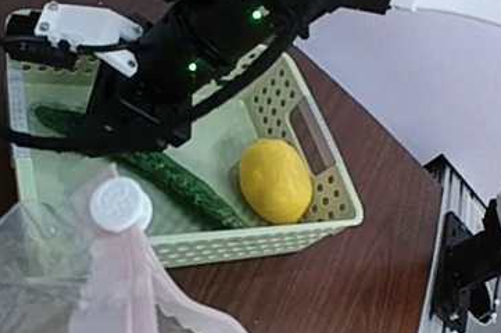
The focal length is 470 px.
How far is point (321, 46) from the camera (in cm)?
68.3
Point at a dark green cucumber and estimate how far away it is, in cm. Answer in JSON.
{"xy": [154, 167], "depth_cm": 40.1}
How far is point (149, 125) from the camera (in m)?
0.309
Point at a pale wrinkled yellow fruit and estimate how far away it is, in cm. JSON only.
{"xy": [275, 181], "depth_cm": 42.2}
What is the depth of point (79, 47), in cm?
28.5
